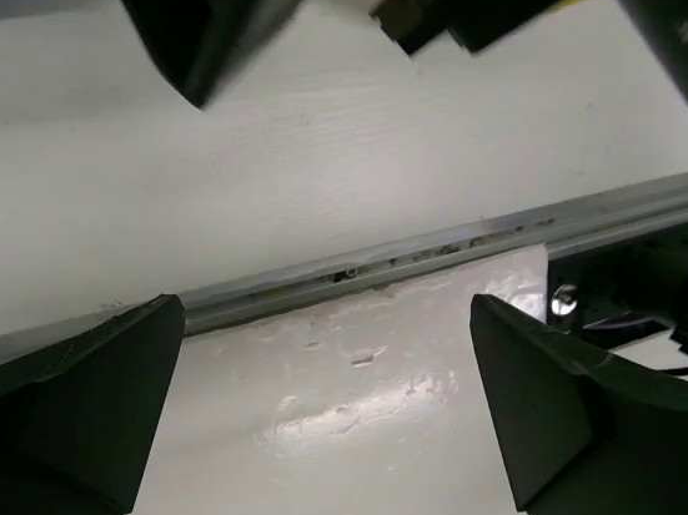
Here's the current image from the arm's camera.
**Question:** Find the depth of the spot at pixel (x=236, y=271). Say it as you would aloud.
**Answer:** Thirty-three centimetres

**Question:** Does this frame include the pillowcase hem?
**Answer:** No

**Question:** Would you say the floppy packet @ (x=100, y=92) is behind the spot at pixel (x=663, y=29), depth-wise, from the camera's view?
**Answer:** Not in frame

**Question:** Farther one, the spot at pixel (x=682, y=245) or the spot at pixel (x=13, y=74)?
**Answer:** The spot at pixel (x=682, y=245)

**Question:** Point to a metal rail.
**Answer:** (x=438, y=257)

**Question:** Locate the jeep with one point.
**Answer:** Not visible

